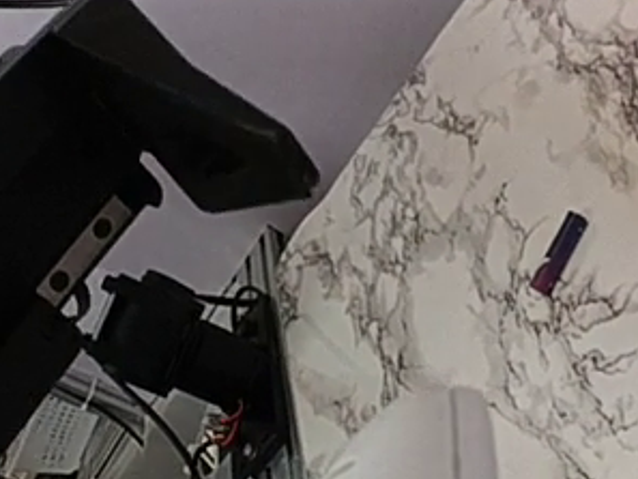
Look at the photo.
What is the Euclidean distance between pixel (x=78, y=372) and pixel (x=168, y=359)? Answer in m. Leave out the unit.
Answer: 0.329
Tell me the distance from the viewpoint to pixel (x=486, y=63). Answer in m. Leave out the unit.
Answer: 0.529
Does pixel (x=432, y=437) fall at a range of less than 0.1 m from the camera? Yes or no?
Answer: Yes
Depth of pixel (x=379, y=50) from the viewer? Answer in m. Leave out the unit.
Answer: 0.714
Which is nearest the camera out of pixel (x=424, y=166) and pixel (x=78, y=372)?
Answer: pixel (x=424, y=166)
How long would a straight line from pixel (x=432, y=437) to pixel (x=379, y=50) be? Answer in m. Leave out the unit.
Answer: 0.686
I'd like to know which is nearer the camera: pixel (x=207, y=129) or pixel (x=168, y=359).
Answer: pixel (x=207, y=129)
